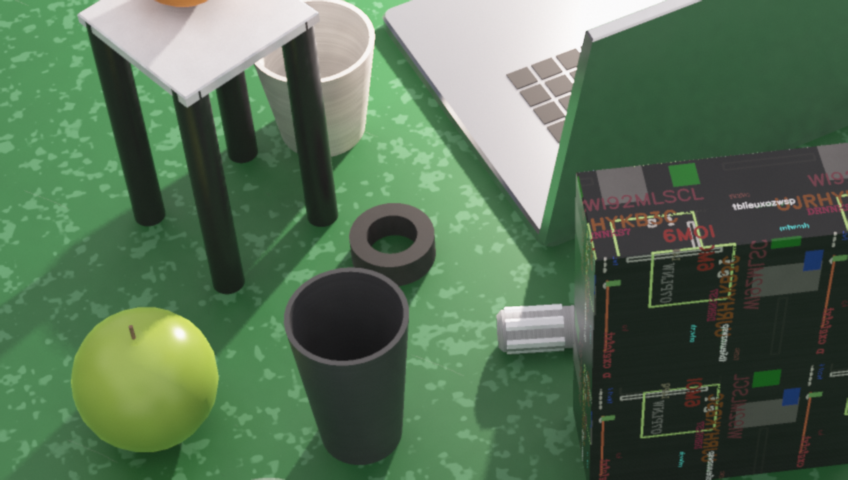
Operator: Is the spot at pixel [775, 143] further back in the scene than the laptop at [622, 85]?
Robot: Yep.
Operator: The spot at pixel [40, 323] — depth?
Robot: About 114.6 cm.
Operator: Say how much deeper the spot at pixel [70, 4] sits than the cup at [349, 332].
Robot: About 29.1 cm.
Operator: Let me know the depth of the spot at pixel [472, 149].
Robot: About 122.0 cm.
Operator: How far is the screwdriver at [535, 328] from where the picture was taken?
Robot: About 109.3 cm.
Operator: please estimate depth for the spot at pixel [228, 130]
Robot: About 120.7 cm.
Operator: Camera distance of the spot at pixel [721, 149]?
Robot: About 115.8 cm.
